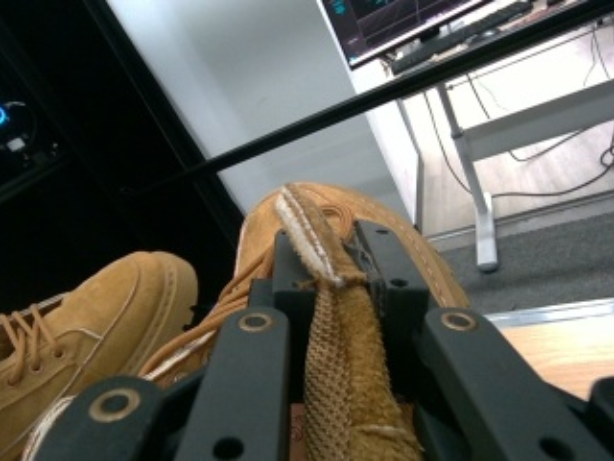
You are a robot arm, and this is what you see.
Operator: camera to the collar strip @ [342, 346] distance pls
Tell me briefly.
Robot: 0.08 meters from the camera.
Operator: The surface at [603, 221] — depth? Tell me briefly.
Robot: Looks like 1.44 meters.
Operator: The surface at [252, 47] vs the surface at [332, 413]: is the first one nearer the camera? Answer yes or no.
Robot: no
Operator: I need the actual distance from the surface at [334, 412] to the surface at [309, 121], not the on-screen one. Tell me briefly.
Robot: Just about 1.05 meters.
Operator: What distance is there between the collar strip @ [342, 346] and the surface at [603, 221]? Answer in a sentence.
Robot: They're about 1.70 meters apart.
